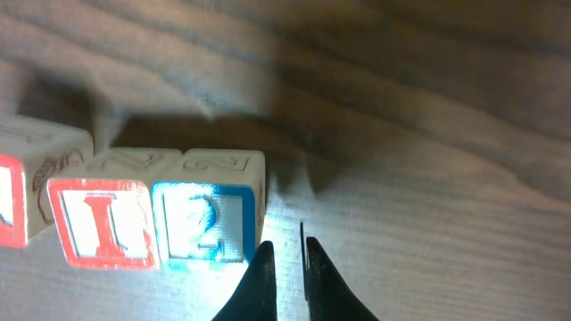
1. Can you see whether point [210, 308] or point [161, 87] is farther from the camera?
point [210, 308]
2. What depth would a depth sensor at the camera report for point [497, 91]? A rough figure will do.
4 inches
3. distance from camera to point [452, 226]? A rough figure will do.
5 inches
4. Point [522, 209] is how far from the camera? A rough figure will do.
4 inches
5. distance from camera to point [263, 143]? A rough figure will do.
4 inches
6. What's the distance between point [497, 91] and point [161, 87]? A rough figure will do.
5 inches
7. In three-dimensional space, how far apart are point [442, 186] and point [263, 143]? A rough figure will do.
3 inches
